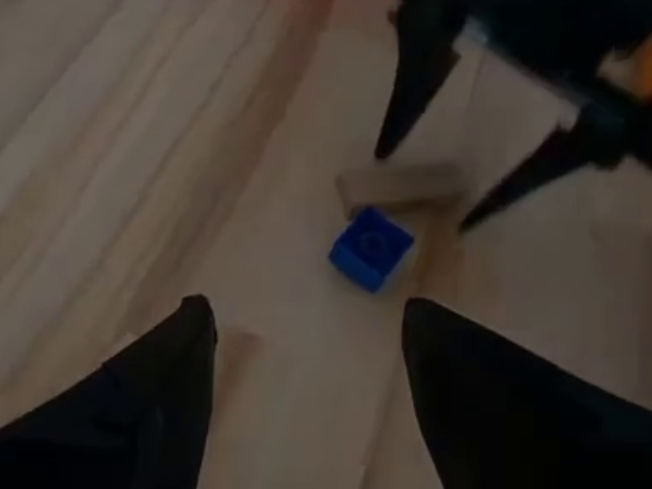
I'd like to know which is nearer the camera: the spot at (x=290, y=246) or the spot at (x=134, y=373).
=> spot at (x=134, y=373)
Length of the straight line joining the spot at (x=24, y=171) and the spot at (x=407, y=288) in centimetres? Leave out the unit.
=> 23.0
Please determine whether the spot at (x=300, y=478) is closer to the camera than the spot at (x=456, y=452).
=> Nope.
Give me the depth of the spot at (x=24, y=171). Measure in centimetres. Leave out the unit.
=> 30.1
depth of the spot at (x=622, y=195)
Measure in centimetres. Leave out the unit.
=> 37.3
